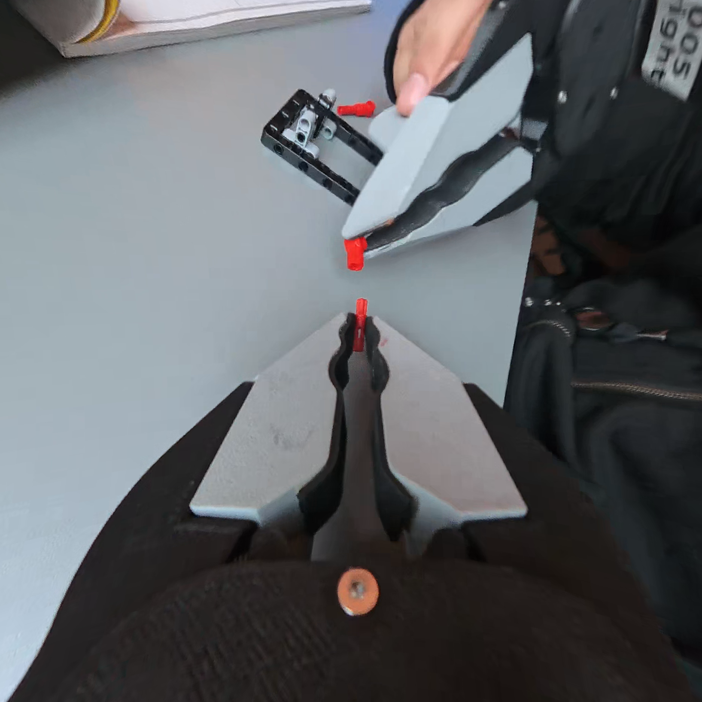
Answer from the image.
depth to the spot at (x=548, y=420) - 23.1 cm.
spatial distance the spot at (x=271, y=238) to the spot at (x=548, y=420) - 21.1 cm.
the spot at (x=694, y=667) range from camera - 17.3 cm.
